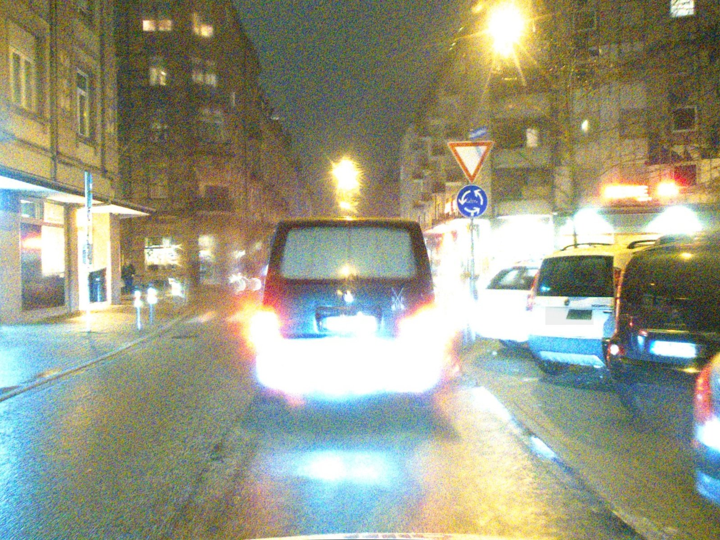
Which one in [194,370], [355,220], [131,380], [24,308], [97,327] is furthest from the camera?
[24,308]

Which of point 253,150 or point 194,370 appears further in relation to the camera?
point 253,150

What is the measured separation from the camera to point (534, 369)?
356 inches

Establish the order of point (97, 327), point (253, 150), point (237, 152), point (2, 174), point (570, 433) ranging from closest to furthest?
point (570, 433) → point (2, 174) → point (97, 327) → point (237, 152) → point (253, 150)

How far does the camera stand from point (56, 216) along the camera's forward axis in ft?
63.9

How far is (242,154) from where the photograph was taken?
58.8 metres

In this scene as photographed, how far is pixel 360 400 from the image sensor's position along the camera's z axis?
691cm

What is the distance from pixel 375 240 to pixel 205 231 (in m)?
42.3

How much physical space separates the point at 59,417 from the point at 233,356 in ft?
15.1

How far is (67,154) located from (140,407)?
1463 centimetres

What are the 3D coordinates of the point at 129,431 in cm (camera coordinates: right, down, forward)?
(-209, 139, 660)

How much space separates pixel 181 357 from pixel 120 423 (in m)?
4.75

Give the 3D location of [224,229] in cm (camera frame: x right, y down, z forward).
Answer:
(-906, -260, 4850)

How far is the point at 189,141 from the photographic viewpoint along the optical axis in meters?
46.7

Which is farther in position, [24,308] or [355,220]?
[24,308]

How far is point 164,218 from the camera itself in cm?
4664

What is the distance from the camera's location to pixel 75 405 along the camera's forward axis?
7809 mm

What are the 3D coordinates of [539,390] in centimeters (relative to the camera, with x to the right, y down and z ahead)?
(215, 137, 868)

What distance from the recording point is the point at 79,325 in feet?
54.7

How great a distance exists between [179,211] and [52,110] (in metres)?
27.2

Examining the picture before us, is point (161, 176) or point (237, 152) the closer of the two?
point (161, 176)

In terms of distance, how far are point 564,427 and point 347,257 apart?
2541mm

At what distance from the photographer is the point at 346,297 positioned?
694 cm
